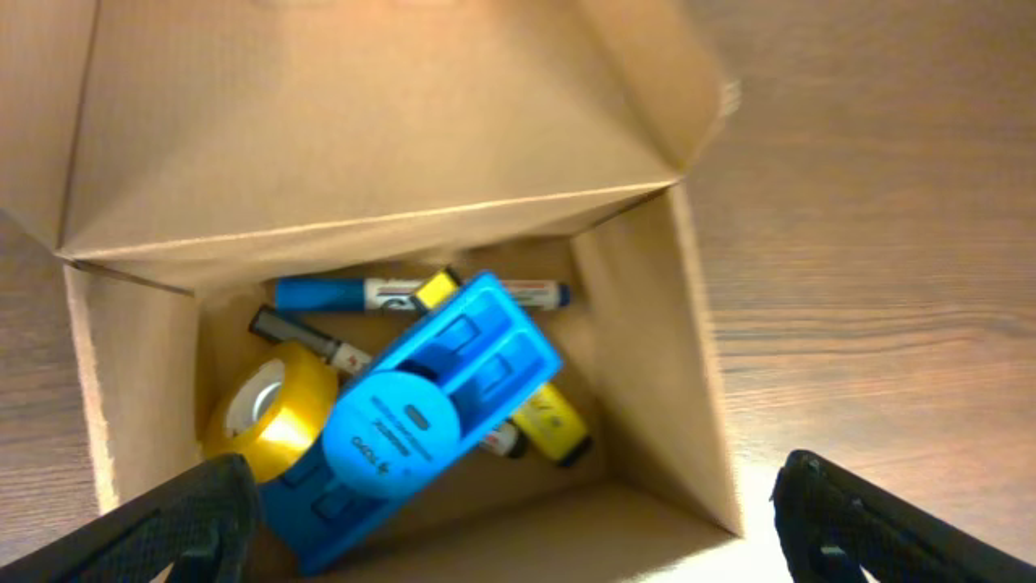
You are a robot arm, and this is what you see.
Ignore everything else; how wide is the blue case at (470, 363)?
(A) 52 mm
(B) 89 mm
A
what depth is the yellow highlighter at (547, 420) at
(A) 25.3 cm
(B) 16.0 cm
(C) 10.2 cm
A
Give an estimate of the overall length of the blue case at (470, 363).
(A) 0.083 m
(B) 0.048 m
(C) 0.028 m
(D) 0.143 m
D
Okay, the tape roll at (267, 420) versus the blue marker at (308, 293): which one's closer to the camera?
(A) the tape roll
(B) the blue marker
A
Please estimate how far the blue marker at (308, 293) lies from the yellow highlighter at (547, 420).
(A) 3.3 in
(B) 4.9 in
B
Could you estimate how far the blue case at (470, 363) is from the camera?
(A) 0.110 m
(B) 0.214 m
B
